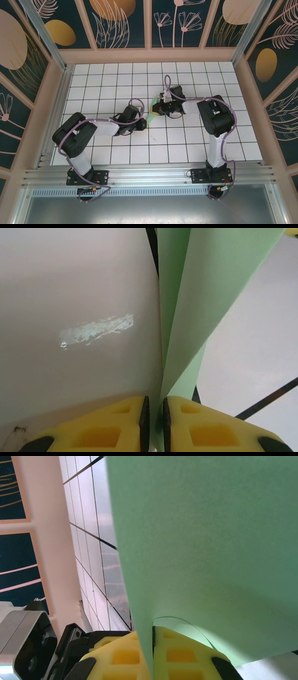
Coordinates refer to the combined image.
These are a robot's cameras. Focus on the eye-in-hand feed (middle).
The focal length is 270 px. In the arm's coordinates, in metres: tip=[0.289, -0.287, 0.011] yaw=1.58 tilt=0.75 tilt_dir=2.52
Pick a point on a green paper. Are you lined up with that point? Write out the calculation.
Green paper: at (207, 249)
Where the gripper would land if lowered straight down: (152, 405)
Error right in the picture ≈ 0.006 m
Error up in the picture ≈ 0.052 m
Picture right, in the arm's axes = (cos(yaw), sin(yaw)) = (cos(1.58), sin(1.58)) = (-0.009, 1.000)
Picture up, in the arm's axes = (-sin(yaw), cos(yaw)) = (-1.000, -0.009)
Move = error right * picture right + error up * picture up = 0.006 * (-0.009, 1.000) + 0.052 * (-1.000, -0.009) = (-0.052, 0.006) m
Target = tip + move = (0.289, -0.287) + (-0.052, 0.006) = (0.237, -0.281) m
Length of the move = sqrt((-0.052)^2 + 0.006^2) = 0.052 m
Lined up (within 0.02 m)? 0.052 >= 0.02, so no
